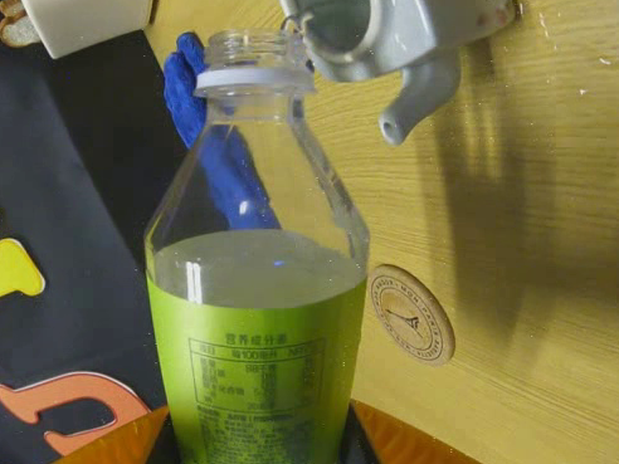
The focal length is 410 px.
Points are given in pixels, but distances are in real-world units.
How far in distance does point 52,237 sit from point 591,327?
636mm

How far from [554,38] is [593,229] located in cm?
8.7

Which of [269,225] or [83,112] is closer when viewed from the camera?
[269,225]

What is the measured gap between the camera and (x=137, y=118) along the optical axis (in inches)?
21.31

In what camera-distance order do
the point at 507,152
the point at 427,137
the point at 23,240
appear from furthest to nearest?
the point at 23,240 > the point at 427,137 > the point at 507,152

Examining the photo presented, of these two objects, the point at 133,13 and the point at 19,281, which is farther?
the point at 19,281

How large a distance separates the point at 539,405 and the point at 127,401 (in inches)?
26.89

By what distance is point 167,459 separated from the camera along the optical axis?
0.337 ft

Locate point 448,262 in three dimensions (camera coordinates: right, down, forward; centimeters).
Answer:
(8.7, 2.0, 23.8)

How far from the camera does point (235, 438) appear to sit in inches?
3.57

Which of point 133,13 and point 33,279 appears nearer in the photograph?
point 133,13

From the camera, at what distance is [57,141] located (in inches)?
19.18

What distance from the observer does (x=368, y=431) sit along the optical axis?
11.3cm

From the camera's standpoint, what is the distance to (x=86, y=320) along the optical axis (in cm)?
56.6

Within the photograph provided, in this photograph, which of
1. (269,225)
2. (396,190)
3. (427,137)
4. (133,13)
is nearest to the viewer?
(269,225)

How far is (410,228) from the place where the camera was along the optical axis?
0.848ft

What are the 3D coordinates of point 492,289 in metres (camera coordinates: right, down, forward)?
(0.107, 0.036, 0.213)

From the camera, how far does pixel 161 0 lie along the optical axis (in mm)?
381

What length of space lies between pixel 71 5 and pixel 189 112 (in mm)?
203

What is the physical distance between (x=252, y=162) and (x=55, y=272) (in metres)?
0.58

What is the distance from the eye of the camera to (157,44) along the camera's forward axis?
47.8 centimetres

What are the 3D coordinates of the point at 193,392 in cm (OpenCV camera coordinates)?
(-2.8, 4.6, 9.1)

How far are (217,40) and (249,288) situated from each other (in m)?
0.07
